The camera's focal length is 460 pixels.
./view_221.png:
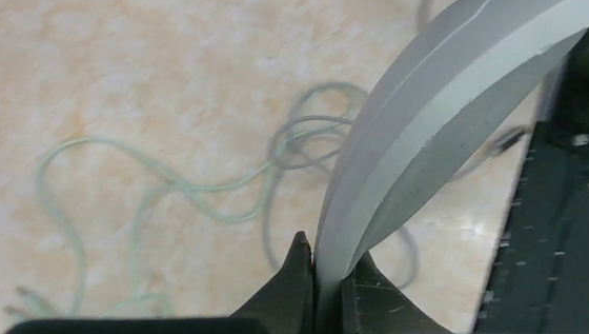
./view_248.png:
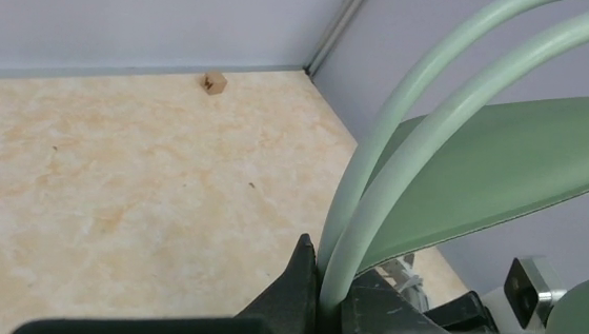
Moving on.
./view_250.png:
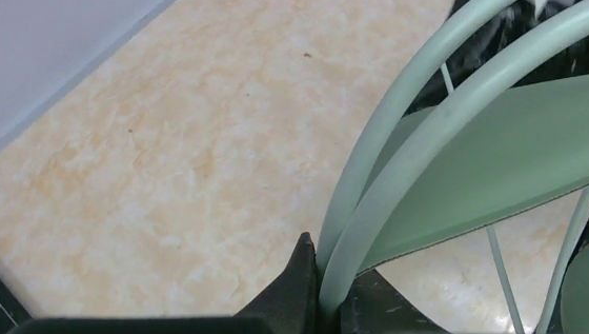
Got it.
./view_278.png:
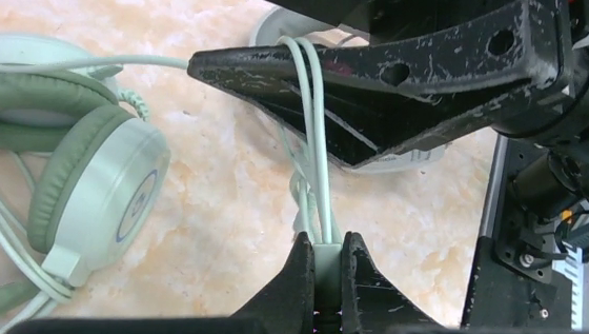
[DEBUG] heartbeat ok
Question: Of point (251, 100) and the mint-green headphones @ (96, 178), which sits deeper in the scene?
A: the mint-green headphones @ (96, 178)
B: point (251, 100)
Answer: A

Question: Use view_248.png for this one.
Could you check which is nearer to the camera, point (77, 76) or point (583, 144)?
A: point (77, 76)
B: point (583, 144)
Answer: B

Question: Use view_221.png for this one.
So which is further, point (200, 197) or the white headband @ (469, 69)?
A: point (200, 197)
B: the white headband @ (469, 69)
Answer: A

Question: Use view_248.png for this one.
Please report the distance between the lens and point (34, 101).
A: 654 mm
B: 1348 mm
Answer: A

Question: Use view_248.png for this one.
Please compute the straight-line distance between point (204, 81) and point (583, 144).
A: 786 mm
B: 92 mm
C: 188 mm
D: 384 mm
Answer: A

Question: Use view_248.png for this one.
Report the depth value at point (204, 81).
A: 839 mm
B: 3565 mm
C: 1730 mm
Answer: A

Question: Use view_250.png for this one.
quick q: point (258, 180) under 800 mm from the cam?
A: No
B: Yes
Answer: B

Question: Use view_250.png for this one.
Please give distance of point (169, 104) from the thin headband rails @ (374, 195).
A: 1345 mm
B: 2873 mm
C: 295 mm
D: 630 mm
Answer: D

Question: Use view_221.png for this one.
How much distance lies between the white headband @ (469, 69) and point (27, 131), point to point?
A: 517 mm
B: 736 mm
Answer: A

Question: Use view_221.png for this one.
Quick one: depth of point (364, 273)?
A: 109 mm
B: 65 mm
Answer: A

